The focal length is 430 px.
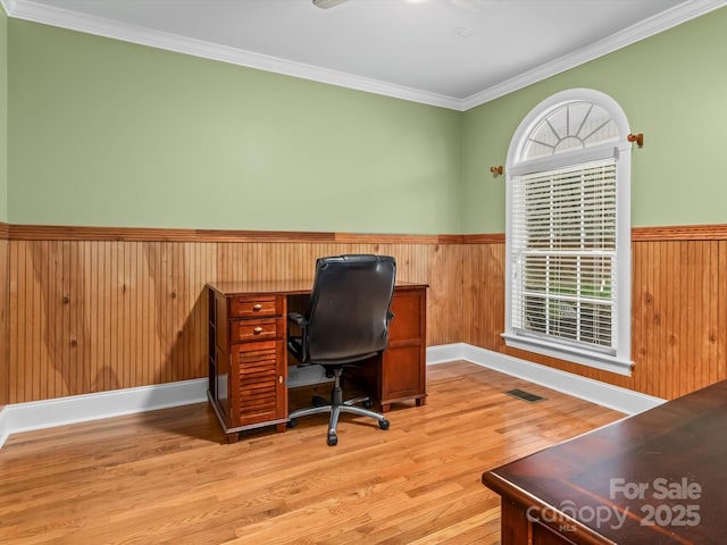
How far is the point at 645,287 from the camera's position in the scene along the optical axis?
9.55 ft

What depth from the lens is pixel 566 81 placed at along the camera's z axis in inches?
132

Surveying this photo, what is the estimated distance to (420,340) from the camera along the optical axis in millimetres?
3068

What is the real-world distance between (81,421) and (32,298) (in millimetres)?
851

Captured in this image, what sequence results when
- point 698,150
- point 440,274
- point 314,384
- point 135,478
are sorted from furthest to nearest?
point 440,274, point 314,384, point 698,150, point 135,478

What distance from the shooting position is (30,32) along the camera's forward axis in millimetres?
2656

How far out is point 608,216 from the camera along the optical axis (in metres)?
3.12

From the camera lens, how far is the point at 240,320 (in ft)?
8.13

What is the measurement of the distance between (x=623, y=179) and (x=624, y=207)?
0.19m

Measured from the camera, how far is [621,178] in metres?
2.98

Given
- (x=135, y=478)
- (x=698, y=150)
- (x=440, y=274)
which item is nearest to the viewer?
(x=135, y=478)

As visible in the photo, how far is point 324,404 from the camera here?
115 inches

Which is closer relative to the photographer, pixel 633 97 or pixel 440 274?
pixel 633 97

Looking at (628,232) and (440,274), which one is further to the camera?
(440,274)

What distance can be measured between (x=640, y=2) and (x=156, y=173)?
3.27 m

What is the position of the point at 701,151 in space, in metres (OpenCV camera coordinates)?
(2.05, -0.73, 2.61)

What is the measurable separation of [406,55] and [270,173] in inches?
54.3

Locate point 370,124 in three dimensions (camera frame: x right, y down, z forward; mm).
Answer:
(66, -1325, 3842)

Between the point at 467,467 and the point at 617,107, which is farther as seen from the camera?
the point at 617,107

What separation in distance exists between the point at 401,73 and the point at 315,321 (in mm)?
2363

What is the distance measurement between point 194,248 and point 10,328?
1182 millimetres

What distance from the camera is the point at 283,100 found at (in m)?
3.44

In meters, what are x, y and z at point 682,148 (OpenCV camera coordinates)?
(1.99, -0.78, 2.69)
